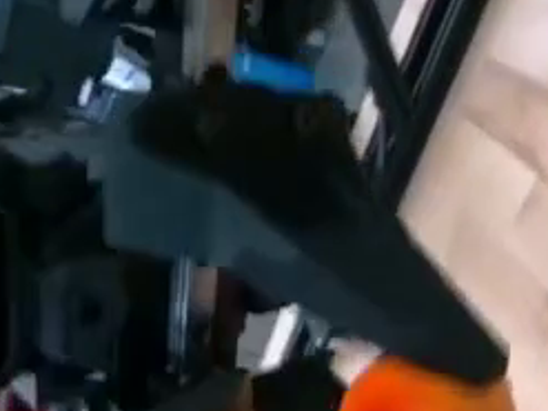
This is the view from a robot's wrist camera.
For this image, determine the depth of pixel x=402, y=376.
12.1 centimeters.

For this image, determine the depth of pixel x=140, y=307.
17.7 centimeters.

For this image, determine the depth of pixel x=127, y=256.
17.3 centimeters.

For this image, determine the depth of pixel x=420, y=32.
59.0 centimeters.

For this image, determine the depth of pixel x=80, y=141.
19.1 centimeters.

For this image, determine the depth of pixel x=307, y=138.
16.3 centimeters.

